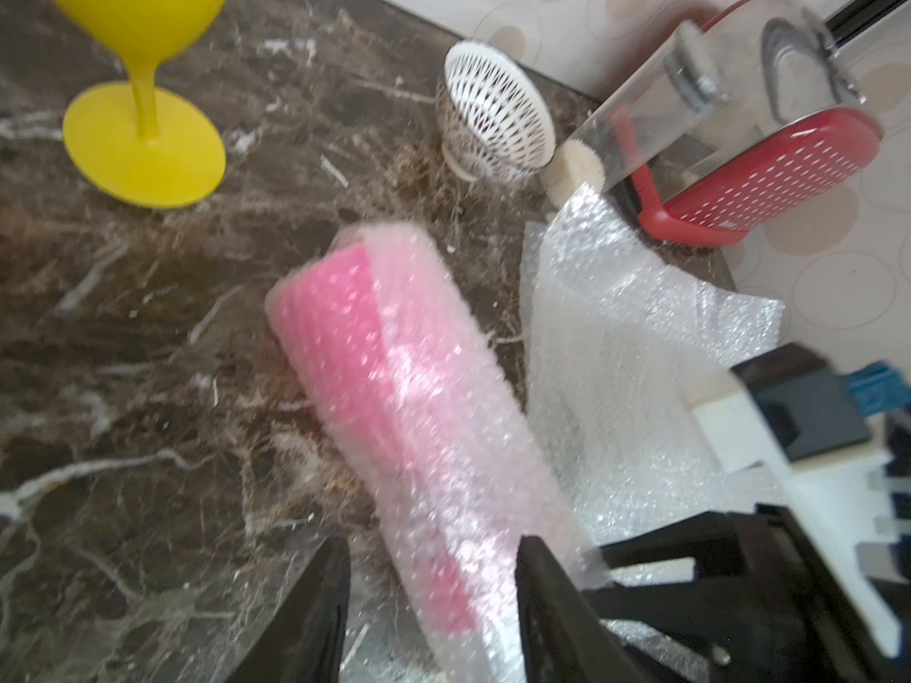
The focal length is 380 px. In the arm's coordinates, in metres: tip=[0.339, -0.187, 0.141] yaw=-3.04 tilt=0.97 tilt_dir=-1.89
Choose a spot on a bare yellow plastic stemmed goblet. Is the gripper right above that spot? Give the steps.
Bare yellow plastic stemmed goblet: at (143, 143)
Spot straight below the gripper: (305, 531)
Error right in the picture ≈ -0.113 m
Error up in the picture ≈ 0.189 m
Picture right, in the arm's axes = (cos(yaw), sin(yaw)) = (cos(-3.04), sin(-3.04)) = (-0.995, -0.101)
Picture up, in the arm's axes = (-sin(yaw), cos(yaw)) = (0.101, -0.995)
Move = error right * picture right + error up * picture up = -0.113 * (-0.995, -0.101) + 0.189 * (0.101, -0.995) = (0.132, -0.177) m
Target = tip + move = (0.339, -0.187) + (0.132, -0.177) = (0.471, -0.364) m
Length of the move = sqrt(0.132^2 + (-0.177)^2) = 0.221 m
Lined up (within 0.02 m)? 0.221 >= 0.02, so no
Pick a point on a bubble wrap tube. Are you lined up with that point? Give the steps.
Bubble wrap tube: at (374, 325)
Spot straight below the gripper: (305, 531)
Error right in the picture ≈ 0.003 m
Error up in the picture ≈ 0.082 m
Picture right, in the arm's axes = (cos(yaw), sin(yaw)) = (cos(-3.04), sin(-3.04)) = (-0.995, -0.101)
Picture up, in the arm's axes = (-sin(yaw), cos(yaw)) = (0.101, -0.995)
Move = error right * picture right + error up * picture up = 0.003 * (-0.995, -0.101) + 0.082 * (0.101, -0.995) = (0.005, -0.082) m
Target = tip + move = (0.339, -0.187) + (0.005, -0.082) = (0.344, -0.269) m
Length of the move = sqrt(0.005^2 + (-0.082)^2) = 0.082 m
Lined up (within 0.02 m)? 0.082 >= 0.02, so no
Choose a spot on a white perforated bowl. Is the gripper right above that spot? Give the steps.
White perforated bowl: at (492, 110)
Spot straight below the gripper: (305, 531)
Error right in the picture ≈ 0.122 m
Error up in the picture ≈ 0.326 m
Picture right, in the arm's axes = (cos(yaw), sin(yaw)) = (cos(-3.04), sin(-3.04)) = (-0.995, -0.101)
Picture up, in the arm's axes = (-sin(yaw), cos(yaw)) = (0.101, -0.995)
Move = error right * picture right + error up * picture up = 0.122 * (-0.995, -0.101) + 0.326 * (0.101, -0.995) = (-0.088, -0.337) m
Target = tip + move = (0.339, -0.187) + (-0.088, -0.337) = (0.251, -0.524) m
Length of the move = sqrt((-0.088)^2 + (-0.337)^2) = 0.348 m
Lined up (within 0.02 m)? 0.348 >= 0.02, so no
